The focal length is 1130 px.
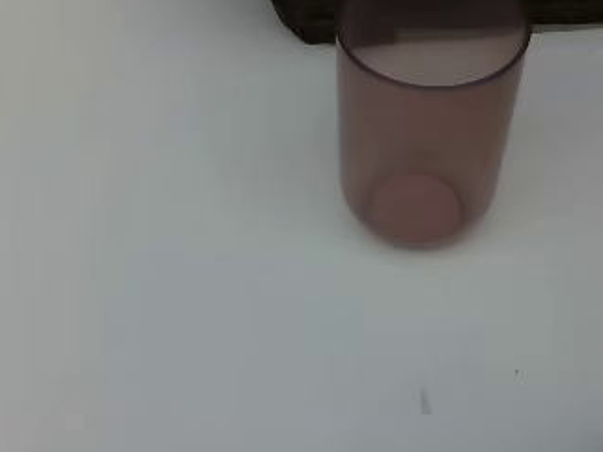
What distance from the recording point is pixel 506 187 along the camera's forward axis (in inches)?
18.21

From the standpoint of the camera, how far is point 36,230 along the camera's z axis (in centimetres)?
45.2

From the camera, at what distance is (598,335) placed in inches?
16.22

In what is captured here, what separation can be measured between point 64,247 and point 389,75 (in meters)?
0.146

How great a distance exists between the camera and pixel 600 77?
0.506 meters

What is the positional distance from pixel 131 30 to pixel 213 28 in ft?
0.125

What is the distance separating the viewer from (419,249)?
0.441 metres

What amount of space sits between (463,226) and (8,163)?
0.628 ft

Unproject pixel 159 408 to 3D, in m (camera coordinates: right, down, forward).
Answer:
(-0.050, 0.064, 0.395)

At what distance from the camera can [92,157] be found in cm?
47.9

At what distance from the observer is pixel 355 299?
1.394 ft

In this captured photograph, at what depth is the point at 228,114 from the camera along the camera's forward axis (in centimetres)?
49.5

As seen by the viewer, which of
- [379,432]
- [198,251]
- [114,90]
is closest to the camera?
[379,432]

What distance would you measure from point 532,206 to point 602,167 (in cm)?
3.8

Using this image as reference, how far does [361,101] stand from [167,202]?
0.359 ft

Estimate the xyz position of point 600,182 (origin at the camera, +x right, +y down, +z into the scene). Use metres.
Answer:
(0.122, -0.018, 0.463)

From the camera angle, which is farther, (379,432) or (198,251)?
(198,251)

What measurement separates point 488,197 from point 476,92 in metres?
0.075

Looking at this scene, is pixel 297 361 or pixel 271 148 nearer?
pixel 297 361

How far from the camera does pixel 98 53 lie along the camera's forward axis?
523mm

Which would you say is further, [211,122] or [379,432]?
[211,122]

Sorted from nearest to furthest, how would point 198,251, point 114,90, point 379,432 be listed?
point 379,432 → point 198,251 → point 114,90

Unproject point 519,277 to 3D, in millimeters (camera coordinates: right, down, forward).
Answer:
(83, 20, 431)
